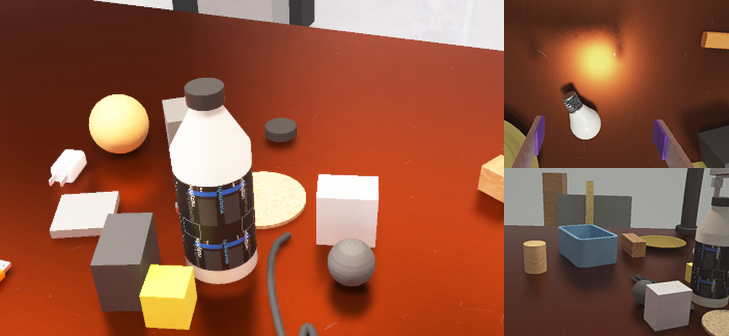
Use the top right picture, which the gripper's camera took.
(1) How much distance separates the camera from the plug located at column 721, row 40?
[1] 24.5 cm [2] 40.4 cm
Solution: 1
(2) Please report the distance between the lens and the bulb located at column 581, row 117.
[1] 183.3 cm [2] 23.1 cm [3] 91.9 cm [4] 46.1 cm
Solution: 2
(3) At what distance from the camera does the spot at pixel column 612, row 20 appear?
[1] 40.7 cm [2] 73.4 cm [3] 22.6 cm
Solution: 3
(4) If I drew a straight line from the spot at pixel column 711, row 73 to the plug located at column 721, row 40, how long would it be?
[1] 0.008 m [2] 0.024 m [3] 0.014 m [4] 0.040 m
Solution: 4
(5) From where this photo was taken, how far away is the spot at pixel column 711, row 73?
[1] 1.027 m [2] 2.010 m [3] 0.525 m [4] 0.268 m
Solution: 4
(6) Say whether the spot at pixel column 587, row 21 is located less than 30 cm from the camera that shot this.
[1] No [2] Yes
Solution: 2
